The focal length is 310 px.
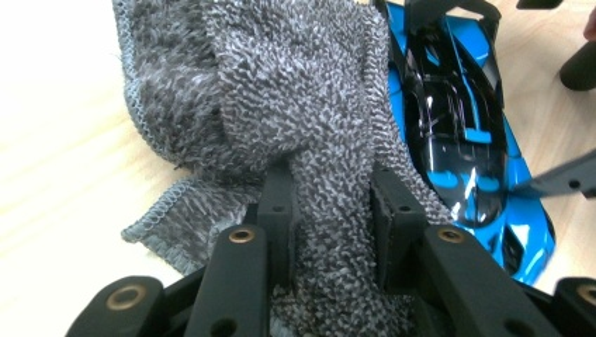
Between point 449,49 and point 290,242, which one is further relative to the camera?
point 449,49

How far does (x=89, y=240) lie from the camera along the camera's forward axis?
0.108 metres

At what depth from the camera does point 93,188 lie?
0.115 metres

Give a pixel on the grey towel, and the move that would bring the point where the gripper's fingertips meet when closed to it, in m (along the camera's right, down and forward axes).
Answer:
(281, 90), offset (-0.014, -0.028, -0.032)

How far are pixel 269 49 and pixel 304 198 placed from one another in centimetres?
4.1

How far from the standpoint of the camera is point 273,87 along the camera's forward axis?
8.1 centimetres

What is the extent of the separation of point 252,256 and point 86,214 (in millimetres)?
85

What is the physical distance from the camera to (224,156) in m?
0.088

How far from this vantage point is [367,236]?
0.080 meters

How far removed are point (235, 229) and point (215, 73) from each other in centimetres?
4.4

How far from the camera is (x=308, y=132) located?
0.268 feet

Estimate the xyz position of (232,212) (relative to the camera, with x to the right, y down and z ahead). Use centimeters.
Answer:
(-2.0, 1.3, 9.1)

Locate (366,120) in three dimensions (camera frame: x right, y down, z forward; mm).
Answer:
(20, -15, 91)

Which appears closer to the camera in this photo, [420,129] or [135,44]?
[135,44]

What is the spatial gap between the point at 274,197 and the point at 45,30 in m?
0.142

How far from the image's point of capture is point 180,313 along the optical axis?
6.2cm

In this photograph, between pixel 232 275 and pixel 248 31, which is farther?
pixel 248 31

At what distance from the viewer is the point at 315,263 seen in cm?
7.8
